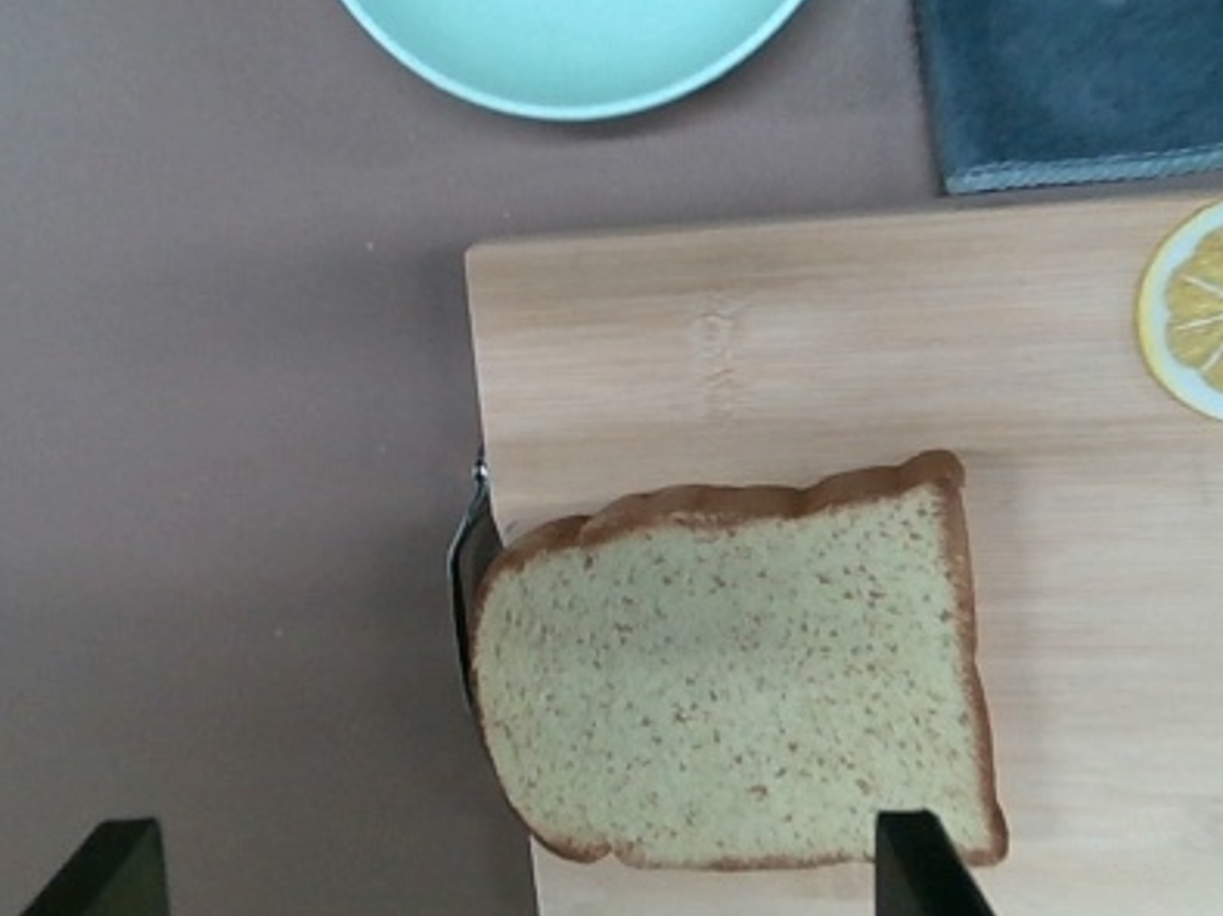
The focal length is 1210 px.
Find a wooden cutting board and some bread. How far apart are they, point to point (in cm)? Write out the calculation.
Wooden cutting board: pixel (1193, 575), depth ≈ 31.6 cm
Bread: pixel (724, 669), depth ≈ 33.0 cm
Offset across the image ≈ 12.6 cm
Depth offset = 33.0 − 31.6 = 1.4 cm
Straight-line distance = √(offset across the image² + depth offset²) = √(12.6² + 1.4²) = 12.7 cm
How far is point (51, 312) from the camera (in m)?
0.374
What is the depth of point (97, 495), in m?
0.386
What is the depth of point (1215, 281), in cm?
29.5
